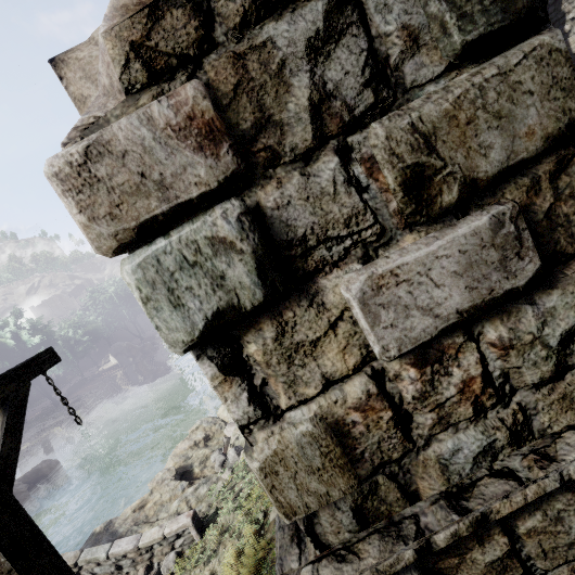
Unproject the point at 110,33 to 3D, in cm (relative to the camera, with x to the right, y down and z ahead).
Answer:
(-84, -122, 162)

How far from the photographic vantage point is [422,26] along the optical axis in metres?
1.62

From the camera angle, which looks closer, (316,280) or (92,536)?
(316,280)

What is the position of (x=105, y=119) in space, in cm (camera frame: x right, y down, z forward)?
(-89, -83, 170)

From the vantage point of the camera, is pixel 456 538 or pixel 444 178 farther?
pixel 456 538

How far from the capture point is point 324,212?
1.82m

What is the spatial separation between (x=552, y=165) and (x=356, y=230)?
3.69ft

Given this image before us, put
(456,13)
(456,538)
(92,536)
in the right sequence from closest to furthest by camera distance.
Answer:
(456,13), (456,538), (92,536)

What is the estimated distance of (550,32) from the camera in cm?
161

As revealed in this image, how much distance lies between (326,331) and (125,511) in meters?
11.8

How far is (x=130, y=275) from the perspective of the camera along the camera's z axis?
69.7 inches

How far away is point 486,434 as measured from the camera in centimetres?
212

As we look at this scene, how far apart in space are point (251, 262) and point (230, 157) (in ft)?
1.74

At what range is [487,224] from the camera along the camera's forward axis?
1776 mm

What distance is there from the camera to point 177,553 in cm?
849

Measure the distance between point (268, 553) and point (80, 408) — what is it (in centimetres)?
3622

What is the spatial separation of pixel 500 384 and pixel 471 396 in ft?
0.62

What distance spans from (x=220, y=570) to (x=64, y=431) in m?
30.5

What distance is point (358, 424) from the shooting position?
82.1 inches

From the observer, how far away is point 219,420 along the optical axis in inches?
534

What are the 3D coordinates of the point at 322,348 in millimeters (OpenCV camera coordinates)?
(205, 339, 1981)

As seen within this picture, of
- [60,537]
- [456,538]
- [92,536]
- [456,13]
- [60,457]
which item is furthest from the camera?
[60,457]
